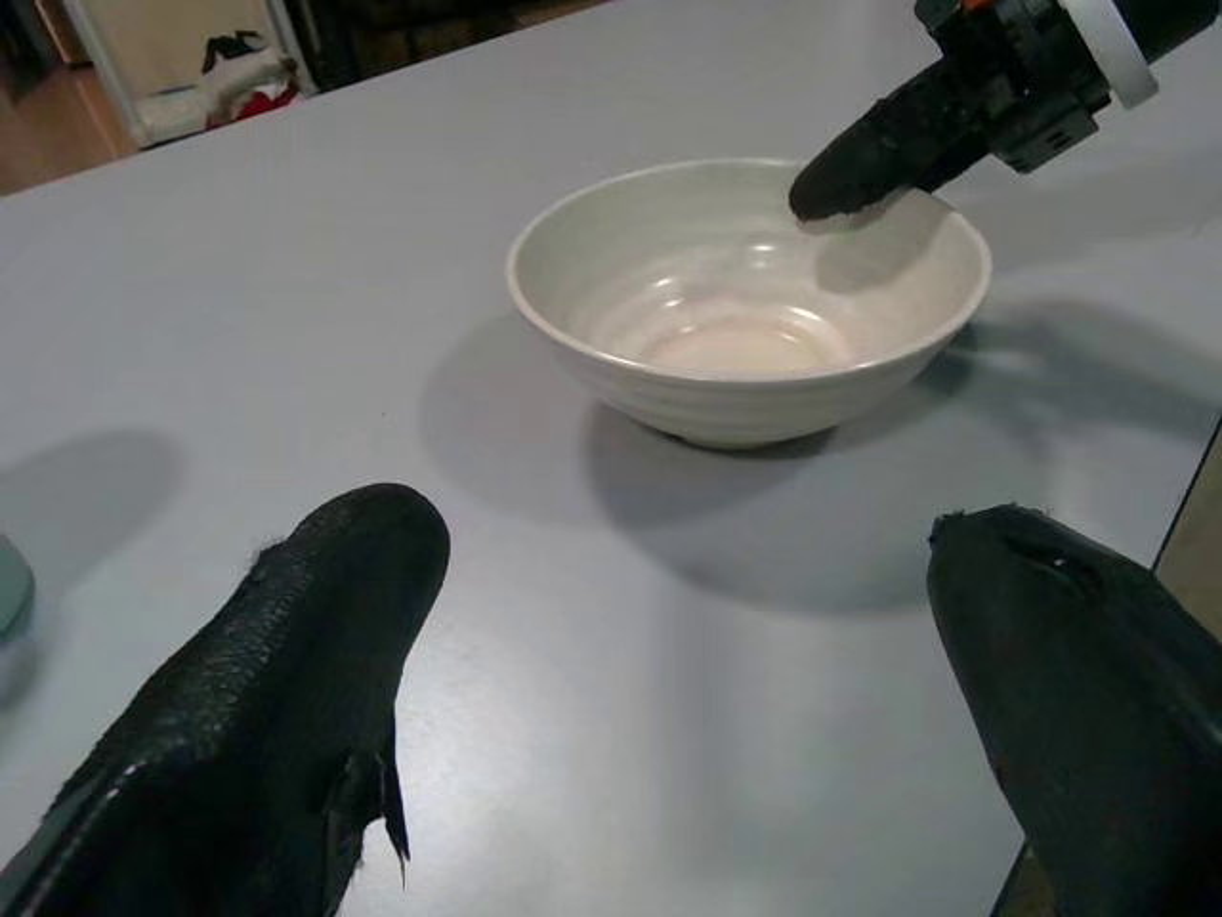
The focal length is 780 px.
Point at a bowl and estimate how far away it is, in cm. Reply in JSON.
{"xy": [736, 325], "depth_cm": 32.0}
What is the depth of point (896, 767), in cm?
19.0
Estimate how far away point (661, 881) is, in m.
0.176
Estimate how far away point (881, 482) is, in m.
0.255
